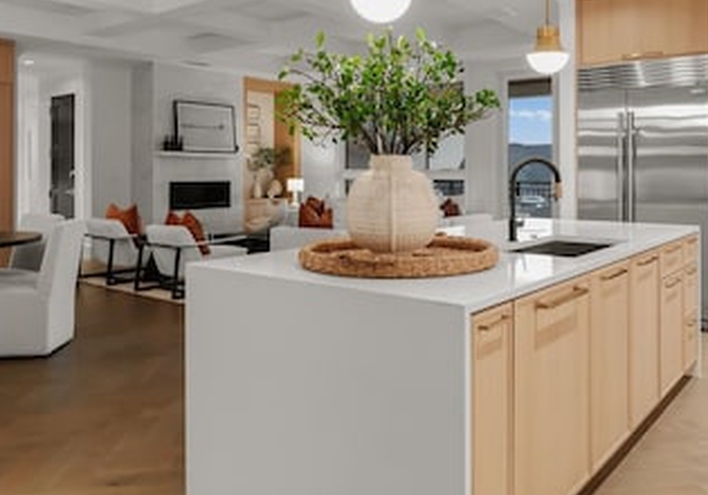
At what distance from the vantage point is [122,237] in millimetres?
7161

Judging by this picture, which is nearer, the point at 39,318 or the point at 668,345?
the point at 668,345

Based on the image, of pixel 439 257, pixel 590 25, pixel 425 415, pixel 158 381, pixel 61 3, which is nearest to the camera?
pixel 425 415

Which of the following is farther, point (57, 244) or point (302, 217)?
point (302, 217)

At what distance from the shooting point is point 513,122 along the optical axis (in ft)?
29.4

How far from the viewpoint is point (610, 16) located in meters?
4.87

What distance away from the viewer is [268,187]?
36.8 feet

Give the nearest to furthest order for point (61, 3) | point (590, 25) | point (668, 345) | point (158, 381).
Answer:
point (668, 345) → point (158, 381) → point (590, 25) → point (61, 3)

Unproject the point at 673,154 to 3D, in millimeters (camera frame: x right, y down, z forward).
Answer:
(2363, -687, 4634)

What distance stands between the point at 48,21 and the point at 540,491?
7.12 metres

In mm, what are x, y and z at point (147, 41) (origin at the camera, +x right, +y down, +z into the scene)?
(-2391, -2464, 8077)

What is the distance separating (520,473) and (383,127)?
109 centimetres

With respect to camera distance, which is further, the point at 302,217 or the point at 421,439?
the point at 302,217

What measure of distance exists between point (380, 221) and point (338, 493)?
0.78 m

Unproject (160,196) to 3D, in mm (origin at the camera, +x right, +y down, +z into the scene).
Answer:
(-2510, -736, 9389)

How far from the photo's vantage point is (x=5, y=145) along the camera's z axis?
761 cm

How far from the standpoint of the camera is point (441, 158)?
9573 mm

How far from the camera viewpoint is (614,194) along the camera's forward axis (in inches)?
195

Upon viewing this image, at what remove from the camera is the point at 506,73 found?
8.79 meters

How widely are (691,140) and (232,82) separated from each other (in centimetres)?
733

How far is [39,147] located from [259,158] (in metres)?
3.17

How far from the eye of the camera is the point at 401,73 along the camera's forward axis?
1.99 metres

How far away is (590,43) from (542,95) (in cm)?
402
